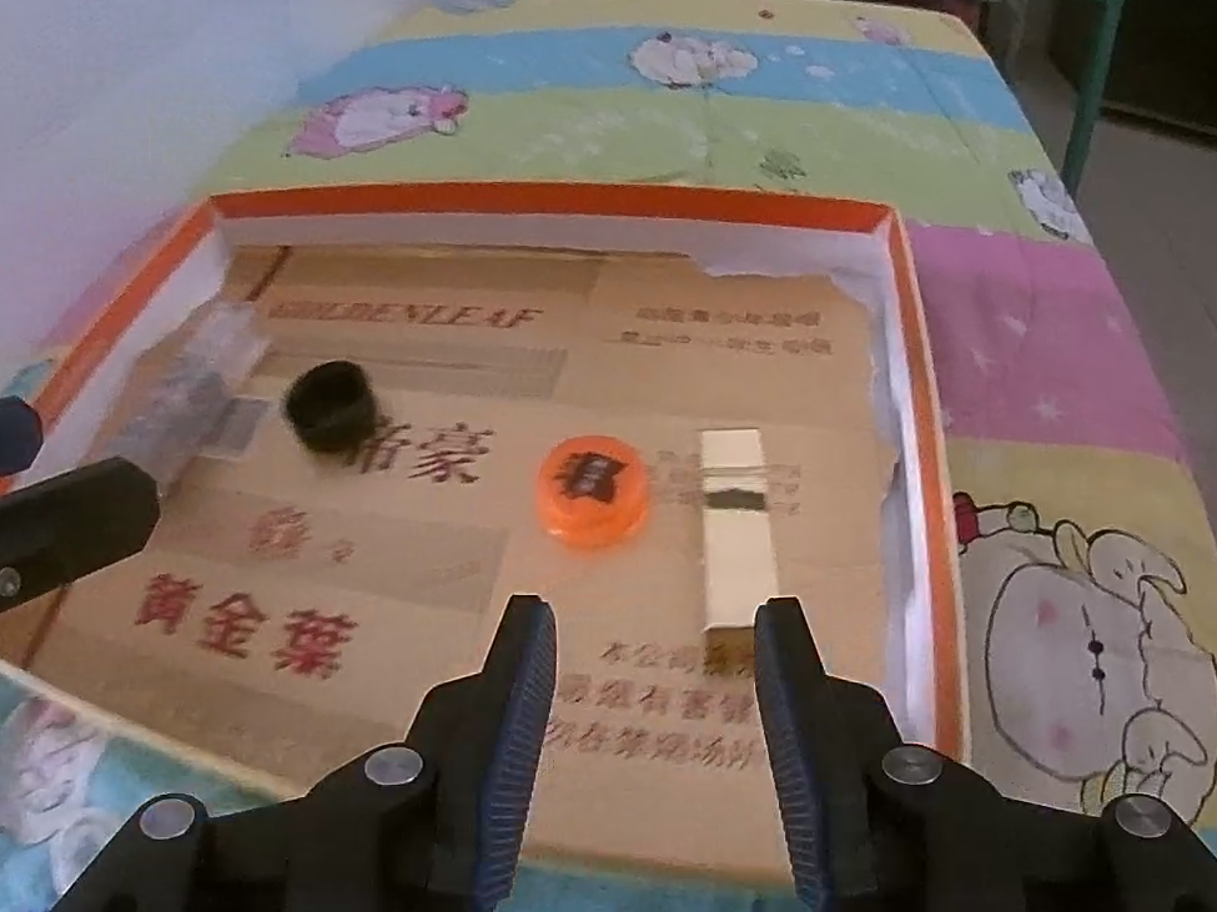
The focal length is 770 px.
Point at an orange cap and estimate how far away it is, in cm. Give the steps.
Pixel: (594, 497)
Endpoints: (585, 436), (599, 547)
Span in pixels = sqrt((599 - 585)^2 + (547 - 436)^2) = 112 px
Actual span ≈ 3.1 cm
Distance from the camera = focal length * actual span / span in pixels = 770 * 3.1 / 112 = 21.3 cm
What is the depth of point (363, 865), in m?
0.061
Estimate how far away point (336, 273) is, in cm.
30.2
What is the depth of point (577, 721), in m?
0.172
